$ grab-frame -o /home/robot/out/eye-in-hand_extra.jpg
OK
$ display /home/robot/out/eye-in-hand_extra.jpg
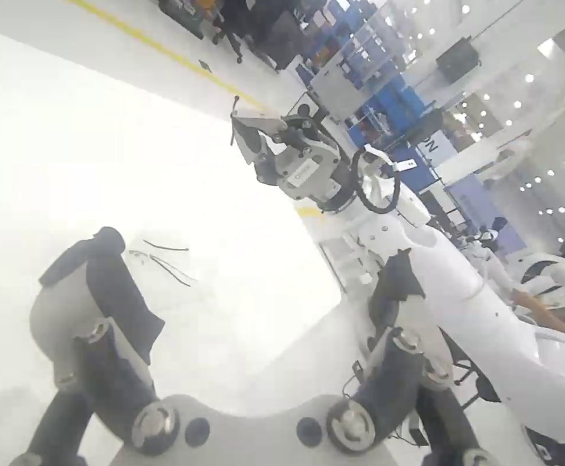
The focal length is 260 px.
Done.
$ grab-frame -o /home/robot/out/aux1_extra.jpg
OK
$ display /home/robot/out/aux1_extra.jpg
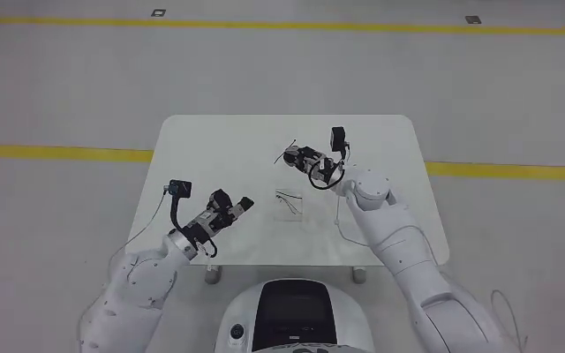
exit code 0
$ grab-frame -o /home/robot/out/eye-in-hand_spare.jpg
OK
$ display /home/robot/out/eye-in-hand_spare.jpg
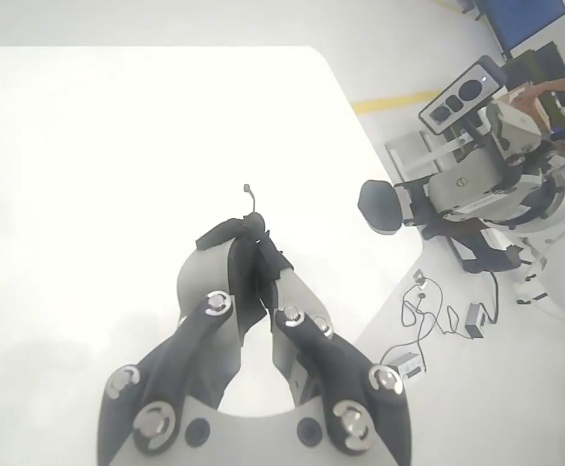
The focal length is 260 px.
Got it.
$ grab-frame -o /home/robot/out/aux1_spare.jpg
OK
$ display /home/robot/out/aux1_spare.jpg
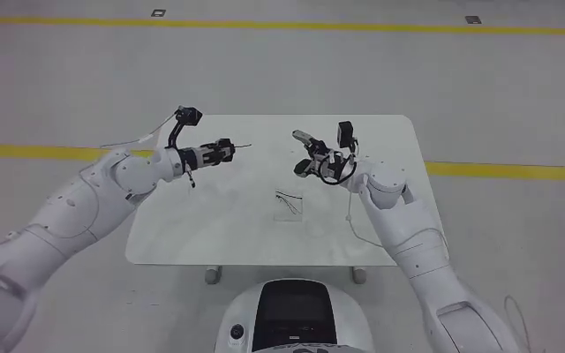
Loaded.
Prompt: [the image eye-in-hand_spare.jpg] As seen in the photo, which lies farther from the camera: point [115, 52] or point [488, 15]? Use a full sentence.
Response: Seen from the camera, of point [115, 52] and point [488, 15] the further one is point [488, 15].

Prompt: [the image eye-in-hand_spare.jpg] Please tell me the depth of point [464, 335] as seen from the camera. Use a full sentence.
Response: Point [464, 335] has a depth from the camera of 205.1cm.

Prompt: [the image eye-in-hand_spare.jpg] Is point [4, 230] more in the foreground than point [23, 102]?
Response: yes

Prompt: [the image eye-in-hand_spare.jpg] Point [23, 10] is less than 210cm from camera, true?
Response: yes

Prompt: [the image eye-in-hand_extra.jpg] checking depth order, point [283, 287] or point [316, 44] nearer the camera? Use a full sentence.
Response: Looking at point [283, 287] and point [316, 44], the camera sits closer to point [283, 287].

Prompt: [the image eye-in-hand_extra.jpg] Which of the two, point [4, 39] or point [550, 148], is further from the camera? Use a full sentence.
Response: Depth comparison of point [4, 39] and point [550, 148]: the farther is point [550, 148].

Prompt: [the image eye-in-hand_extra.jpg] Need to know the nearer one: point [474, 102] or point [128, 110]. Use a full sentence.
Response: Depth-wise, of point [474, 102] and point [128, 110], the nearer is point [128, 110].

